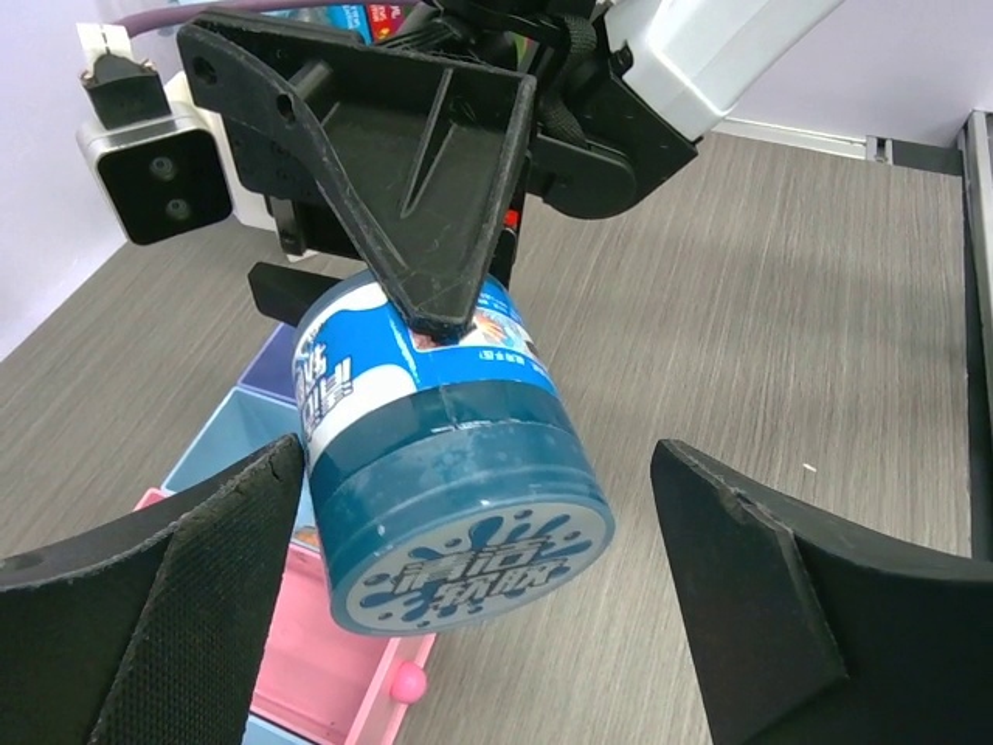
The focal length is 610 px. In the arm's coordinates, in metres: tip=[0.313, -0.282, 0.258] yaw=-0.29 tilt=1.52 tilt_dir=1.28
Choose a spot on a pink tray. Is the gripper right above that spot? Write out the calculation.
Pink tray: at (335, 686)
Going straight down, the gripper lands at: (484, 450)
Offset right in the picture ≈ -0.105 m
Offset up in the picture ≈ -0.012 m
Picture right, in the arm's axes = (cos(yaw), sin(yaw)) = (cos(-0.29), sin(-0.29)) = (0.958, -0.286)
Picture up, in the arm's axes = (-sin(yaw), cos(yaw)) = (0.286, 0.958)
Move = offset right × picture right + offset up × picture up = -0.105 × (0.958, -0.286) + (-0.012) × (0.286, 0.958) = (-0.104, 0.019) m
Target = tip + move = (0.313, -0.282) + (-0.104, 0.019) = (0.209, -0.263) m
Distance to move = √((-0.104)² + 0.019²) = 0.106 m
Lined up (within 0.02 m)? 0.106 ≥ 0.02, so no
